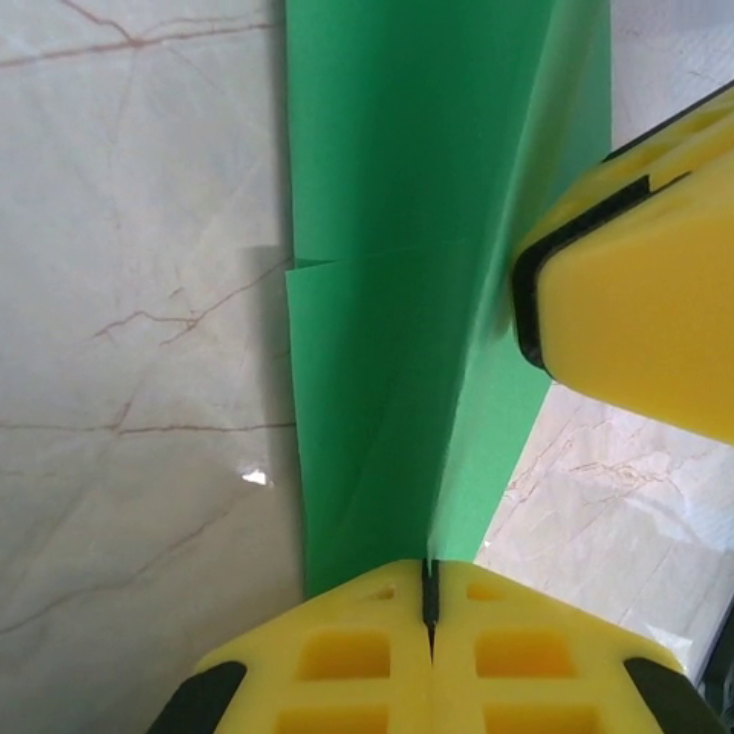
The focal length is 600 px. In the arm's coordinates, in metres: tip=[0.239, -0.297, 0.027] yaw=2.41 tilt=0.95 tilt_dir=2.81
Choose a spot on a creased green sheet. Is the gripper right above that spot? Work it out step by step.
Creased green sheet: at (444, 115)
Going straight down, the gripper lands at: (379, 576)
Gap right in the image ~ 0.013 m
Gap up in the image ~ 0.076 m
Image right, in the arm's axes = (cos(yaw), sin(yaw)) = (cos(2.41), sin(2.41)) = (-0.744, 0.668)
Image up, in the arm's axes = (-sin(yaw), cos(yaw)) = (-0.668, -0.744)
Move = gap right * image right + gap up * image up = 0.013 * (-0.744, 0.668) + 0.076 * (-0.668, -0.744) = (-0.060, -0.048) m
New position = tip + move = (0.239, -0.297) + (-0.060, -0.048) = (0.179, -0.345) m
Distance to move = sqrt((-0.060)**2 + (-0.048)**2) = 0.077 m
Lined up (within 0.02 m)? 0.077 >= 0.02, so no
